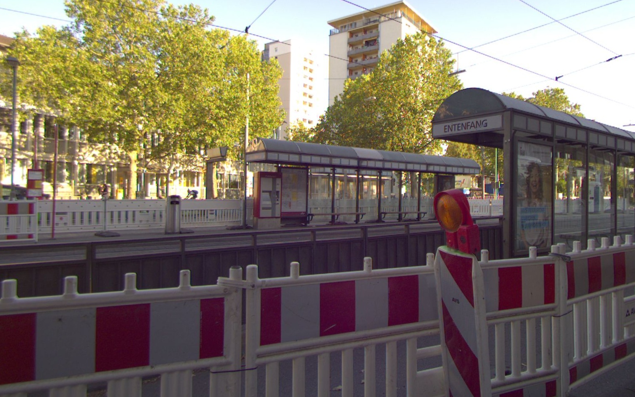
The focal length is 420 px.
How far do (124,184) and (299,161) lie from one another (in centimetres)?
3002

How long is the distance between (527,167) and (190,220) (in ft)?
35.3

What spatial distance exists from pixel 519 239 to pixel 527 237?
250 mm

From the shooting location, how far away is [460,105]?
7.27 meters

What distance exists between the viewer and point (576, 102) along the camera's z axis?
65.4m

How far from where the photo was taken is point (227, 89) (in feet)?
107

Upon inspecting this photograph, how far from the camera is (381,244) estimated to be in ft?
16.8

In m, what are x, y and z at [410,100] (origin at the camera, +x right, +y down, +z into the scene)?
(9.65, -9.71, 42.17)

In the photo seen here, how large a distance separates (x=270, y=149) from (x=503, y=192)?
28.2 ft

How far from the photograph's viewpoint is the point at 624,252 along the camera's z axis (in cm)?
331

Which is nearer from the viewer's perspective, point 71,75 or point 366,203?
point 366,203

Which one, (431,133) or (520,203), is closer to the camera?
(520,203)

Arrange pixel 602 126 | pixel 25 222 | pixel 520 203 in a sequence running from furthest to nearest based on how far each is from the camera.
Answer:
pixel 25 222 → pixel 602 126 → pixel 520 203

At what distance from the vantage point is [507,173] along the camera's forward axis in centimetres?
658

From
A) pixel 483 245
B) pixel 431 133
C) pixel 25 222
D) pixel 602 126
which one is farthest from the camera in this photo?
pixel 25 222

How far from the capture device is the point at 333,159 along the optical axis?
15.2 m

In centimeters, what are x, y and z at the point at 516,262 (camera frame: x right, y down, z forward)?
(327, 101, 675)

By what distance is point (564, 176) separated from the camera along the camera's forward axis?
25.4ft

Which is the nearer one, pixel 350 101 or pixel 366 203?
pixel 366 203

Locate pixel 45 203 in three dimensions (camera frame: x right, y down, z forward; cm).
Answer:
(-759, 14, 1192)

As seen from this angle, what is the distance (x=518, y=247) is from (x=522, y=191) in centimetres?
90

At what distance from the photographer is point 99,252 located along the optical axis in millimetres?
9369

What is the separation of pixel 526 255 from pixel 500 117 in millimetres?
2306
